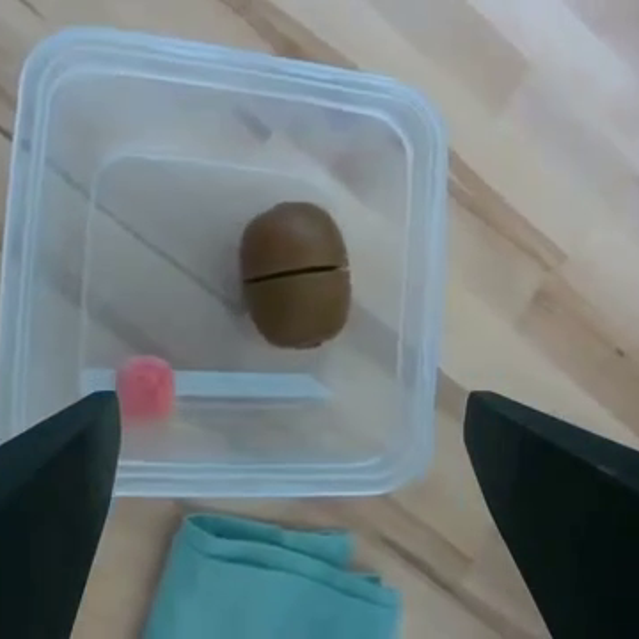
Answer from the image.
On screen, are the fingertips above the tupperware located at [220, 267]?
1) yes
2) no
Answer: 2
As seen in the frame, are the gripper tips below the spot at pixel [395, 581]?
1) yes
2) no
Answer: 2
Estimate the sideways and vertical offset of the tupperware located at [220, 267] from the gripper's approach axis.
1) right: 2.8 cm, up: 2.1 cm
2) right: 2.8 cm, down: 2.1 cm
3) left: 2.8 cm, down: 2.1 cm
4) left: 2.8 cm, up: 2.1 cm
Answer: 3
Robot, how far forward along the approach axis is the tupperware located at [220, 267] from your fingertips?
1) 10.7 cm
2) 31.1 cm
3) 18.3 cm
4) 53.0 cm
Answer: 3
